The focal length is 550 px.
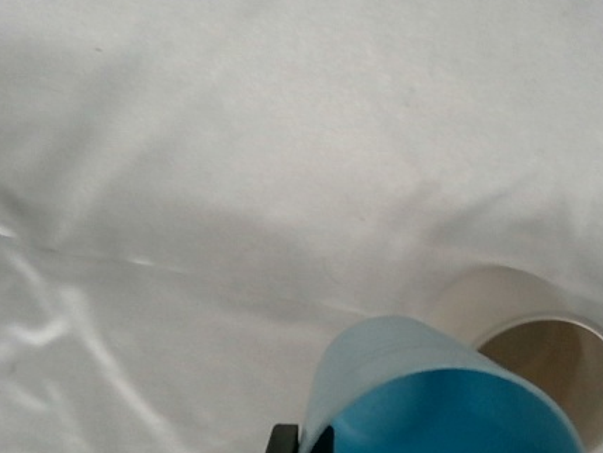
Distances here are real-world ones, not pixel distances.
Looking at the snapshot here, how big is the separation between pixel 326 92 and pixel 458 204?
10.2 centimetres

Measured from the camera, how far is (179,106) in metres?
0.321

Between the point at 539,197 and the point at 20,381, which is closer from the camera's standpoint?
the point at 539,197

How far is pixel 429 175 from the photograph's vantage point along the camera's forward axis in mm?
321

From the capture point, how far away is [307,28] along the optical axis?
308 millimetres

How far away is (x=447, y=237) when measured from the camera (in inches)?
12.93

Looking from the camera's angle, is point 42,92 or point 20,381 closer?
point 42,92

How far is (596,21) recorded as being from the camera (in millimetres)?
297

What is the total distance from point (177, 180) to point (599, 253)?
0.261 metres

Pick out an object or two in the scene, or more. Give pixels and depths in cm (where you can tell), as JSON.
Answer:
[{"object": "mug", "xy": [557, 360]}, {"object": "cup", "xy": [458, 443], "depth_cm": 19.6}]

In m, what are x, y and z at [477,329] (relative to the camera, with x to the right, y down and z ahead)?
(0.090, 0.053, 0.270)

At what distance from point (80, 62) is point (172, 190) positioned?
0.085m

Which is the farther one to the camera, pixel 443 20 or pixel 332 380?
pixel 443 20

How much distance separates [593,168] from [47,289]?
0.343 m

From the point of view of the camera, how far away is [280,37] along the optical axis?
30.9cm

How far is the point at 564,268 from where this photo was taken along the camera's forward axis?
0.328m

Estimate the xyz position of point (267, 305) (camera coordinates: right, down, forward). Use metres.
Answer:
(-0.021, 0.051, 0.346)

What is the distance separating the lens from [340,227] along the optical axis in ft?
1.088
